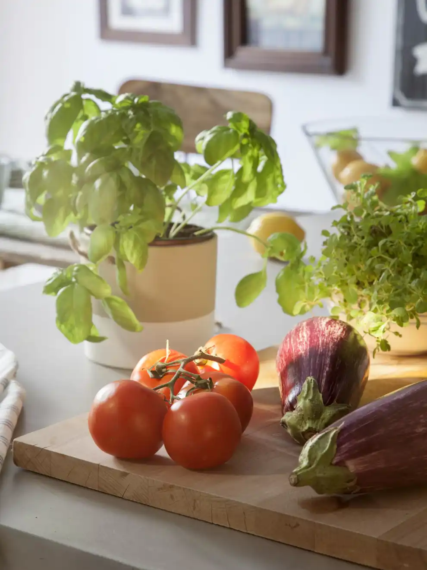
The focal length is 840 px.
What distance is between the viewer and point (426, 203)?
5.35ft

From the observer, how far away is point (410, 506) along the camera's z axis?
2.14 ft

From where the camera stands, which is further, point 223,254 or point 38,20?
point 38,20

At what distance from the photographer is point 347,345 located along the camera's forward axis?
826mm

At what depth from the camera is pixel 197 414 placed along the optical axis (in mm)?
694

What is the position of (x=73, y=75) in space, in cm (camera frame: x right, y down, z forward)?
(-79, -118, 472)

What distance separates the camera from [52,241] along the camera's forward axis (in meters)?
2.29

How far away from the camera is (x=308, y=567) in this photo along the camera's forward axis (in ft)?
2.00

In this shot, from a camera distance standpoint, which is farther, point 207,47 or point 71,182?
point 207,47

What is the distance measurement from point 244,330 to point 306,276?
0.23 m

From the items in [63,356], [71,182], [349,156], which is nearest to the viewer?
[71,182]

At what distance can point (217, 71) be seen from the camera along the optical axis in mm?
4055

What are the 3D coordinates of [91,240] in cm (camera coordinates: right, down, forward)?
(-13, -5, 90)

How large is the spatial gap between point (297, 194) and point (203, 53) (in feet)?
2.76

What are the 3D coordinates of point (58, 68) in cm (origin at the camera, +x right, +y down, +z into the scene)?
(-88, -122, 476)

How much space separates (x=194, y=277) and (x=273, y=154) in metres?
0.17

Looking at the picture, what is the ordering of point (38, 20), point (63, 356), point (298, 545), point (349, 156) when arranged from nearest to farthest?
1. point (298, 545)
2. point (63, 356)
3. point (349, 156)
4. point (38, 20)

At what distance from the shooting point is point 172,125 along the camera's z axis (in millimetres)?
970

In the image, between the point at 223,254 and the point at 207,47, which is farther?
the point at 207,47

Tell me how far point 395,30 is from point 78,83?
2727 mm

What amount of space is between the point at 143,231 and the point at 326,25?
9.57 feet

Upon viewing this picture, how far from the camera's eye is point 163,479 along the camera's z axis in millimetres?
691

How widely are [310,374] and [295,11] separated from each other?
3.17 meters
